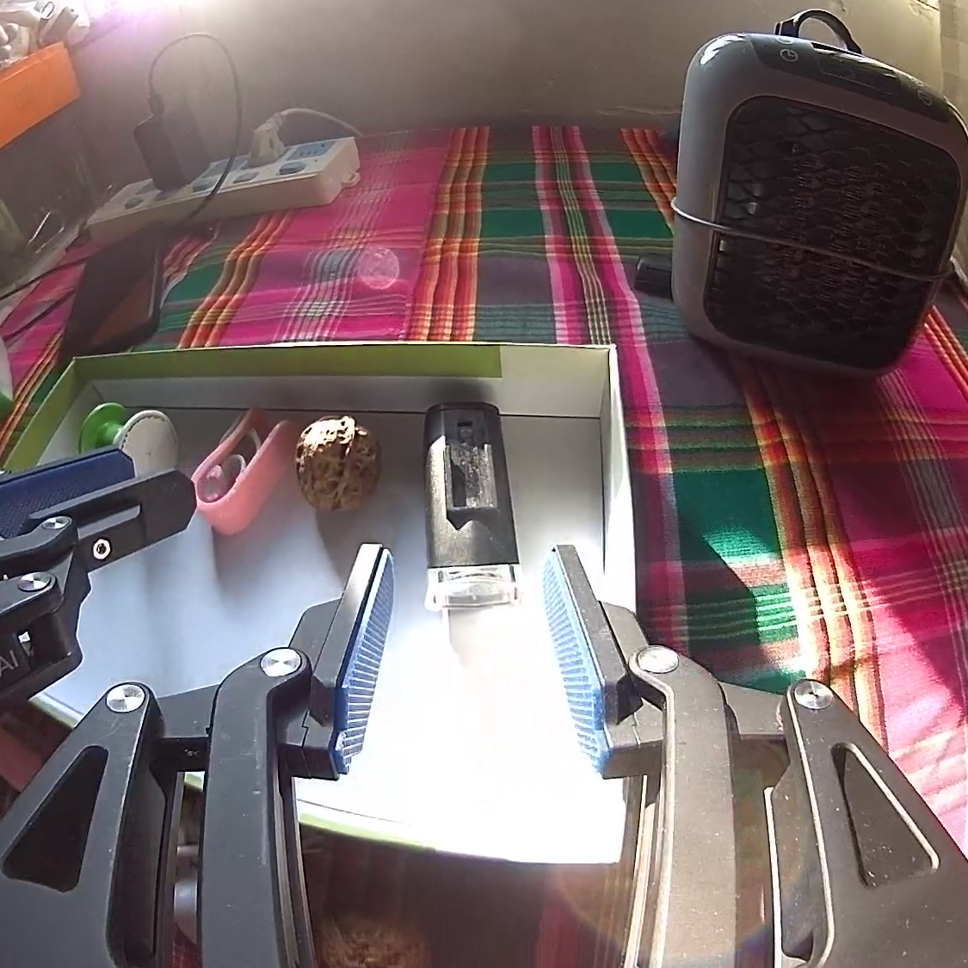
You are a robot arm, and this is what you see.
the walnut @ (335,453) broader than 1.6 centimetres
Yep
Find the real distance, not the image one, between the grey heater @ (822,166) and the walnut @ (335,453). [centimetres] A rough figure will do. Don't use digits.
Nineteen centimetres
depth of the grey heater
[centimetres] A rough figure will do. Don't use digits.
Thirteen centimetres
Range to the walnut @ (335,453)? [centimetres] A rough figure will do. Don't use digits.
Sixteen centimetres
